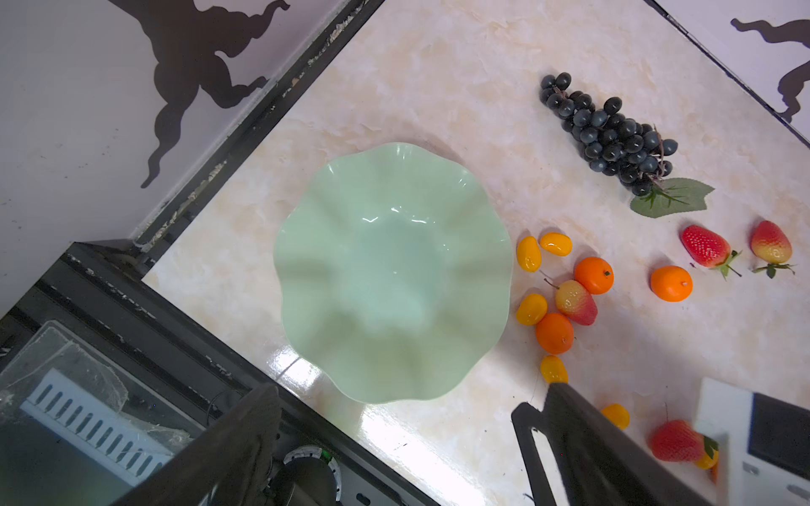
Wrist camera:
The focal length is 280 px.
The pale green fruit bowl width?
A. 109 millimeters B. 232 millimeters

B. 232 millimeters

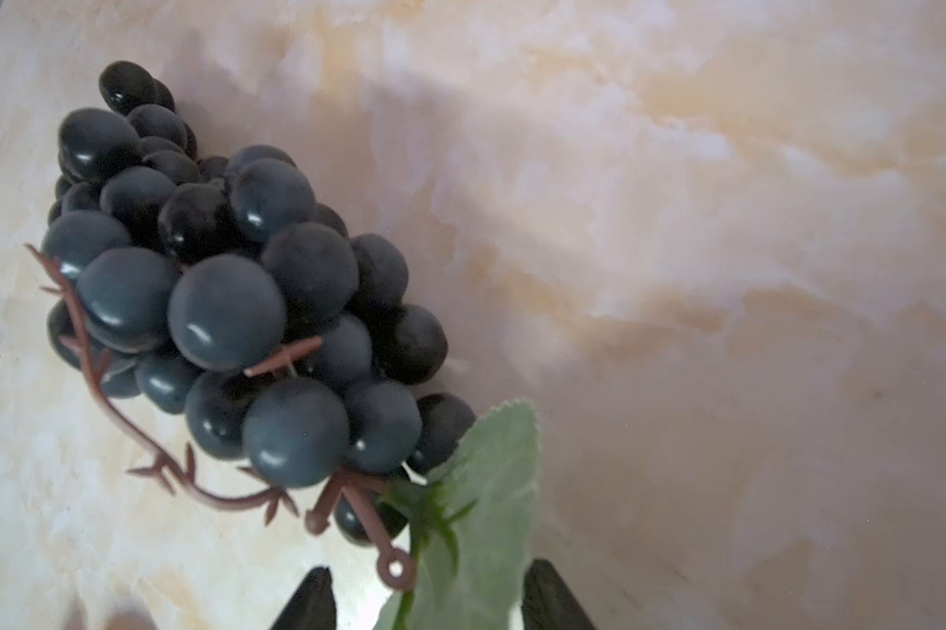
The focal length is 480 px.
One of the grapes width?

19 millimeters.

